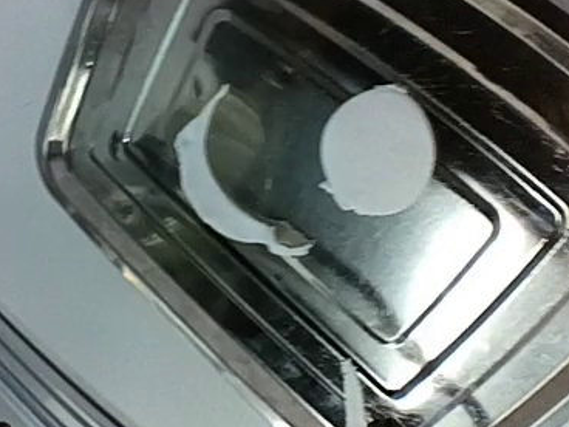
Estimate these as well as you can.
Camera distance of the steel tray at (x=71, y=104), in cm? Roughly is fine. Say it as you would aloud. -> Thirty-three centimetres
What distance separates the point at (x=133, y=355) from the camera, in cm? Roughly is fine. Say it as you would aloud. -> Thirty-six centimetres
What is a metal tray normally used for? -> Holding or carrying things
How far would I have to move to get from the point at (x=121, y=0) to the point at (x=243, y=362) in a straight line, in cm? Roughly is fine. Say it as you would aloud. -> Twenty-three centimetres
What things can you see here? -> A shiny metal tray and some white pieces
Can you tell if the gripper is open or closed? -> No, the gripper's jaws can't be clearly made out in this photo.
